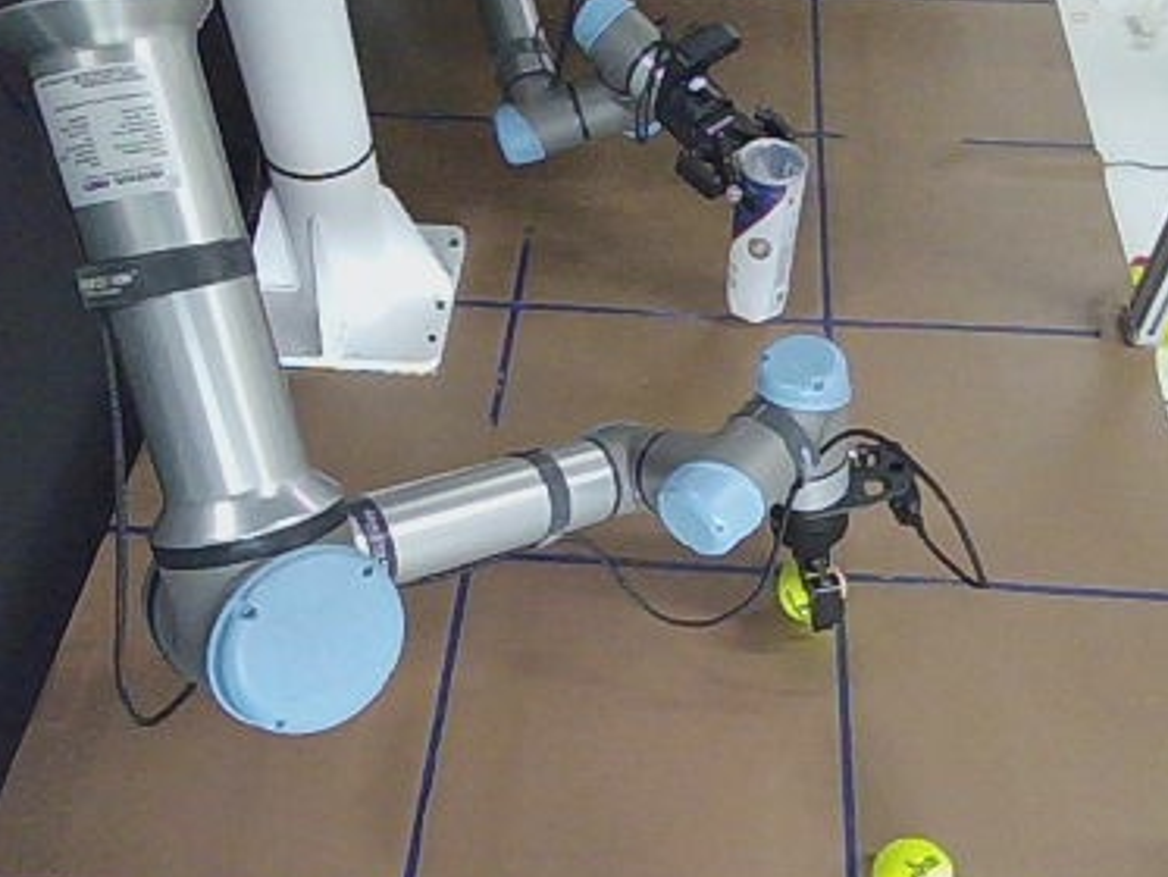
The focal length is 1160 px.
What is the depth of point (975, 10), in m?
1.891
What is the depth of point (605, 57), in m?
1.351
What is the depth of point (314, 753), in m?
1.115
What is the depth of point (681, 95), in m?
1.309
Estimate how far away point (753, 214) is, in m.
1.317
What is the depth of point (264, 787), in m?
1.092
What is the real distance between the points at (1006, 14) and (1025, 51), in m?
0.102
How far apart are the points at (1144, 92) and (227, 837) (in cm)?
185.6
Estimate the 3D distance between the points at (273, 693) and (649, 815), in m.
0.497
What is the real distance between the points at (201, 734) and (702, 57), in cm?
88.5
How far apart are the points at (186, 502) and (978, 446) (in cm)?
96.4
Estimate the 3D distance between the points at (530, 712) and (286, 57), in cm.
70.0
